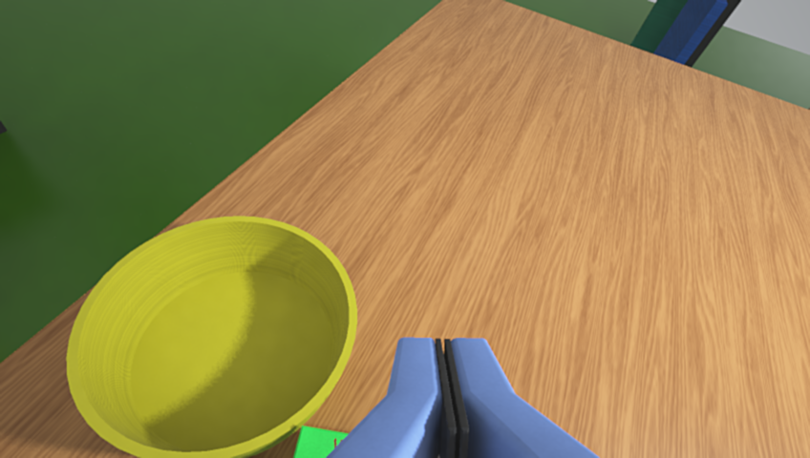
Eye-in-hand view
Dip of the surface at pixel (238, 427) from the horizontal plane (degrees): 0
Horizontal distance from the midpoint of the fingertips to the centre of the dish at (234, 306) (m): 0.103
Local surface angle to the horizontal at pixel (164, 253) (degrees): 81
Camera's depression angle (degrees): 49
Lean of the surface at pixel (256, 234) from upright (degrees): 9
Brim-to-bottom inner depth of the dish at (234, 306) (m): 0.043
